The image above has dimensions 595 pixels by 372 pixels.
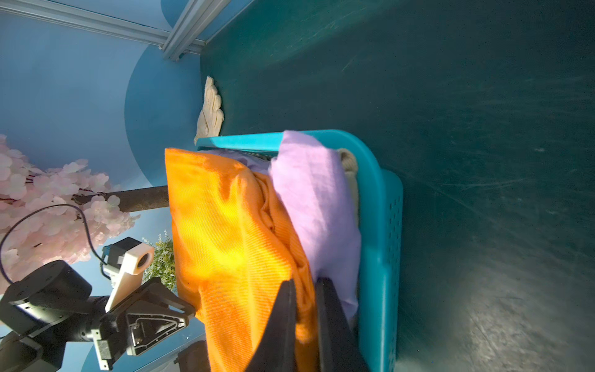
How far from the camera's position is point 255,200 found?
0.13 m

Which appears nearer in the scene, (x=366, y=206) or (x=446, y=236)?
(x=366, y=206)

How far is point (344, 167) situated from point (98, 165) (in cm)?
73.7

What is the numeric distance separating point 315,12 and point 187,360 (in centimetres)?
71.9

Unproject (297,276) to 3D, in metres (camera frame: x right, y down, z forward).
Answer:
(0.001, 0.039, 0.091)

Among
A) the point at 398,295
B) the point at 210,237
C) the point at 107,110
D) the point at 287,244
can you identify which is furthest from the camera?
the point at 107,110

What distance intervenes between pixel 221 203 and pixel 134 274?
0.19 meters

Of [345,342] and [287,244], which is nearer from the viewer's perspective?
[345,342]

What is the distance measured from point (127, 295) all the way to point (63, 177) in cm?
31.1

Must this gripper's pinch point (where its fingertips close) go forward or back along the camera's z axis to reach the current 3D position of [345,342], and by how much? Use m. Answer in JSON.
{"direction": "back", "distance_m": 0.034}

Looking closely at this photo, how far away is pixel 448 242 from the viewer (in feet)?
0.56

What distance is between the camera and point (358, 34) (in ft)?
0.71

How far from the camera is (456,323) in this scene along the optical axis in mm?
169

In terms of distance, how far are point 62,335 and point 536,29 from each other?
0.59 metres

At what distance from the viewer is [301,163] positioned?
0.322 ft

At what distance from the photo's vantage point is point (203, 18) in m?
0.38

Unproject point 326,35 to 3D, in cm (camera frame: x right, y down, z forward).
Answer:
(3.7, -16.2, 25.0)

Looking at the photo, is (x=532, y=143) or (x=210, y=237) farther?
(x=210, y=237)

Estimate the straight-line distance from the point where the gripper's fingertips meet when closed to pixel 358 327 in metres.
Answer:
0.05

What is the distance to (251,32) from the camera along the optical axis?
0.39 m

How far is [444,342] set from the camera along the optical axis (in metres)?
0.18

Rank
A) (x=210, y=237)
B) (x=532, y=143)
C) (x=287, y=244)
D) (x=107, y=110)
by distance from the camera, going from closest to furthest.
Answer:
(x=287, y=244) < (x=532, y=143) < (x=210, y=237) < (x=107, y=110)

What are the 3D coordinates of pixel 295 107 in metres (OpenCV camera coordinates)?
(0.000, -0.099, 0.304)

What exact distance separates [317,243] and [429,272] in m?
0.15

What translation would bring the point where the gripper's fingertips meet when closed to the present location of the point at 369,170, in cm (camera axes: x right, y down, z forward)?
(3.5, -5.5, 0.7)

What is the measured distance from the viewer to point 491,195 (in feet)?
0.48

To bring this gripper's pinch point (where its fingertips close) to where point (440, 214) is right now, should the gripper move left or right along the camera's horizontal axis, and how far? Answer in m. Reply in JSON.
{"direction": "right", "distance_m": 0.119}
